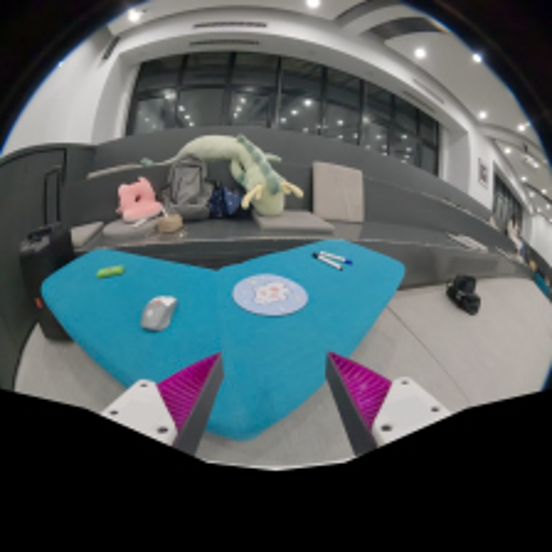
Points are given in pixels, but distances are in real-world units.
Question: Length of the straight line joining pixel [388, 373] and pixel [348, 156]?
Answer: 2.17 m

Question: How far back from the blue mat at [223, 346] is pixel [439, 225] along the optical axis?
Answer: 1.80 m

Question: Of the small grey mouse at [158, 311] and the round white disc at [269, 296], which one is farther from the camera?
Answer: The round white disc

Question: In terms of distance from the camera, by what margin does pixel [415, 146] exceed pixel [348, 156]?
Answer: 1.01 m

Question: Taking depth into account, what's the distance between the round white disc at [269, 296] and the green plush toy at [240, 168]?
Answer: 1.12 m

